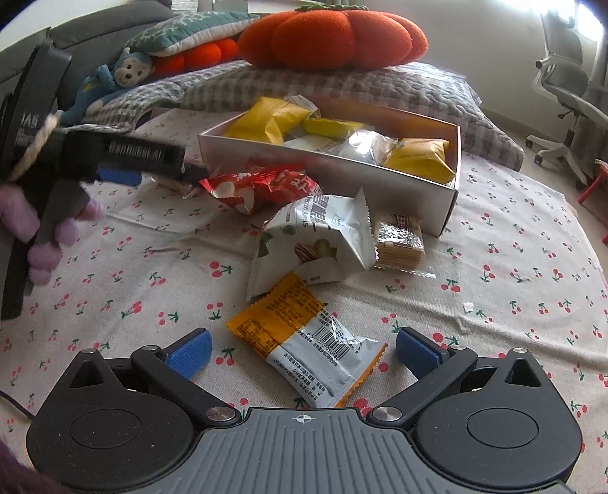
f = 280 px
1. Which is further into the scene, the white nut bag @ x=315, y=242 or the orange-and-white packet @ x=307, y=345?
Of the white nut bag @ x=315, y=242 and the orange-and-white packet @ x=307, y=345, the one with the larger depth is the white nut bag.
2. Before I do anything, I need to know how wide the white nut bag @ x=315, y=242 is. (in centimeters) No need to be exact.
A grasp on the white nut bag @ x=315, y=242 requires a jaw opening of about 7 centimeters.
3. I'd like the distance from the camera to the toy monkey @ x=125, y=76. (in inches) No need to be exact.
Relative to the camera, the toy monkey @ x=125, y=76 sits at a depth of 20 inches.
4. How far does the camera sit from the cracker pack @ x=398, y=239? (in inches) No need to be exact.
The cracker pack @ x=398, y=239 sits 7 inches from the camera.
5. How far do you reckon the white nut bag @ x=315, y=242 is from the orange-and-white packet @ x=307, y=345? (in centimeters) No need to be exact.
The straight-line distance between the white nut bag @ x=315, y=242 and the orange-and-white packet @ x=307, y=345 is 6 centimeters.
